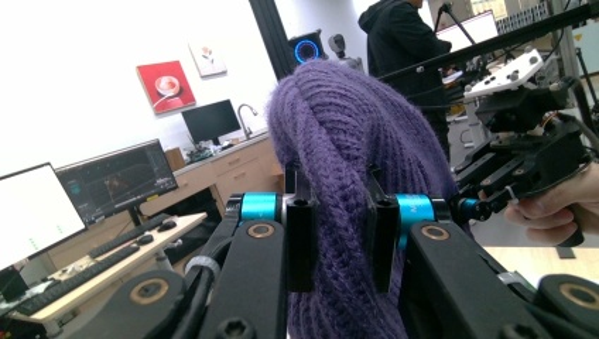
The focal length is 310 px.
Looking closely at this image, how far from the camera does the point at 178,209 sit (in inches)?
103.80

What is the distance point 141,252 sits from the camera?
4.526ft

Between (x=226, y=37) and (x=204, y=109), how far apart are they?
1092 mm

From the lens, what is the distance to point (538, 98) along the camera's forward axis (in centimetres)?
23.0

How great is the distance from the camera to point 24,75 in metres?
2.449

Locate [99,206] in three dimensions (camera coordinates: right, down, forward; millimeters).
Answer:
(-1066, 202, 1620)

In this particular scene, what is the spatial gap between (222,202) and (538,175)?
2.826 metres

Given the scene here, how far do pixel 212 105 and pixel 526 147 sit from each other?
11.246 feet

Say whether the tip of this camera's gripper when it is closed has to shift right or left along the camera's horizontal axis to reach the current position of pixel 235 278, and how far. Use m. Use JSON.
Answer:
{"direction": "left", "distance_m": 0.022}

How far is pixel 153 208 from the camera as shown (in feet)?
7.926

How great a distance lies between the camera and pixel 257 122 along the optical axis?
3.831 m

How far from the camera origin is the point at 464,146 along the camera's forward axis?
3.277 m

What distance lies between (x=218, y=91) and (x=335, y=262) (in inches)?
148.99

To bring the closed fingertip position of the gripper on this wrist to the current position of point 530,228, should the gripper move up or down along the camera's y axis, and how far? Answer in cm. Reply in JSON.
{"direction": "down", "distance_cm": 4.4}

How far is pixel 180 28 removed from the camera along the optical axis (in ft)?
11.142

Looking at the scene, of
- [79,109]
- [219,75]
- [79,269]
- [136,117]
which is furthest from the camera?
[219,75]

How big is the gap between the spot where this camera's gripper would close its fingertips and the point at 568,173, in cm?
21.5

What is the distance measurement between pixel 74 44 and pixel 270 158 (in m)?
2.079

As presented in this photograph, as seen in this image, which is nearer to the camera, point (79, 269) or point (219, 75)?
point (79, 269)

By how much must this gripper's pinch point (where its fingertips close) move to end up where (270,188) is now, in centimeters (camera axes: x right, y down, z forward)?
(-32.5, 20.3, 319.5)

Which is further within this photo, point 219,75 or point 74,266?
point 219,75

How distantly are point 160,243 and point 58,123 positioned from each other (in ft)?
6.351

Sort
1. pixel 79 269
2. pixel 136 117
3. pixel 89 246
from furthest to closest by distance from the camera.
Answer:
pixel 136 117
pixel 89 246
pixel 79 269

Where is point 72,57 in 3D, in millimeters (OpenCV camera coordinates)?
(-2012, -991, 2693)

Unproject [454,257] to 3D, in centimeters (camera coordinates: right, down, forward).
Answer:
(3.2, 1.8, 6.3)

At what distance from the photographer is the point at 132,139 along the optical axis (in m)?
2.941

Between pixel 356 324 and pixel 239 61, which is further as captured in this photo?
pixel 239 61
